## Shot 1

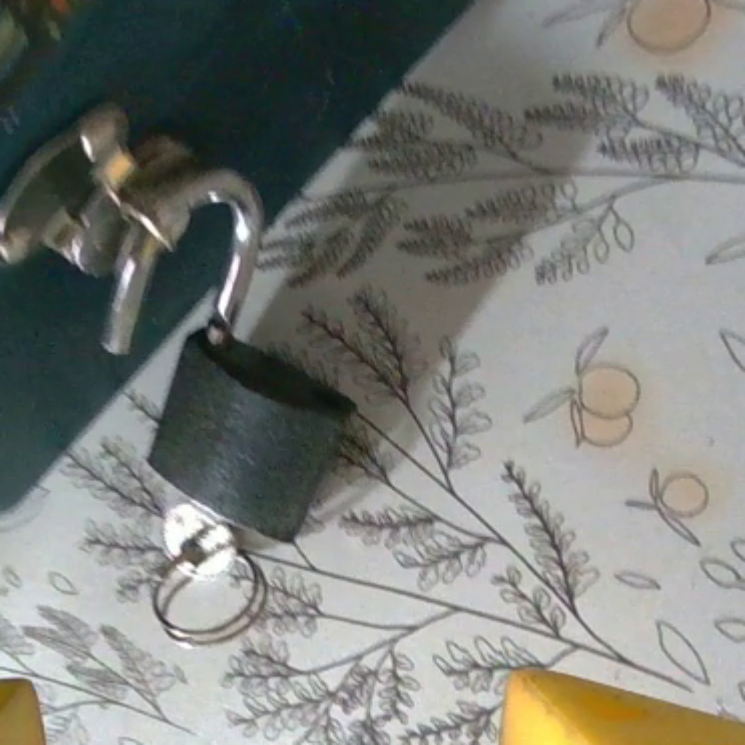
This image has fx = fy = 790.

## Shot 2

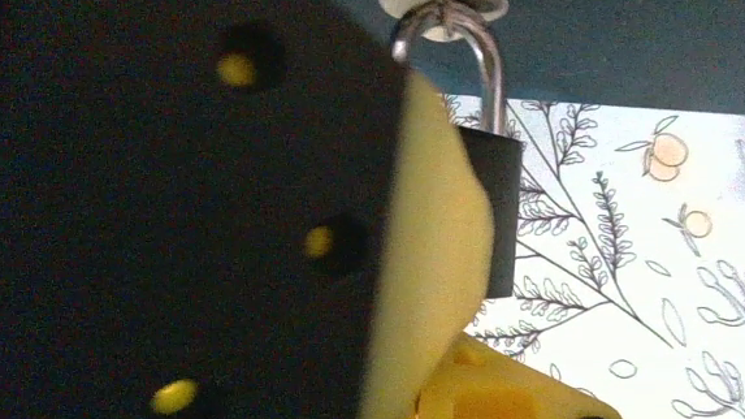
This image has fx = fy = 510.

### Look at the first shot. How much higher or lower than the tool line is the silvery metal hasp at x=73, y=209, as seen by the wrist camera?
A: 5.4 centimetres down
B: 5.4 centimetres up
B

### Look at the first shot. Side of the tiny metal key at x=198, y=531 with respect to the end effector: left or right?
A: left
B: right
A

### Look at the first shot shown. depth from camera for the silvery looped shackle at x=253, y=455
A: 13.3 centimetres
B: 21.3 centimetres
A

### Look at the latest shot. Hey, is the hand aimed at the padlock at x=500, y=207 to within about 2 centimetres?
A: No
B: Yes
A

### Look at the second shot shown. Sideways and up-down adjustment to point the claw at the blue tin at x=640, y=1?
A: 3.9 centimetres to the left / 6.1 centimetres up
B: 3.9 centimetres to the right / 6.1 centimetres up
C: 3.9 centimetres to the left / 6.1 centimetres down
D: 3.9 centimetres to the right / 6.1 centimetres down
B

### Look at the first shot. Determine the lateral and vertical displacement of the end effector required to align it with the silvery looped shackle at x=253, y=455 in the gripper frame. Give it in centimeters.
0.2 centimetres to the left / 1.0 centimetres up

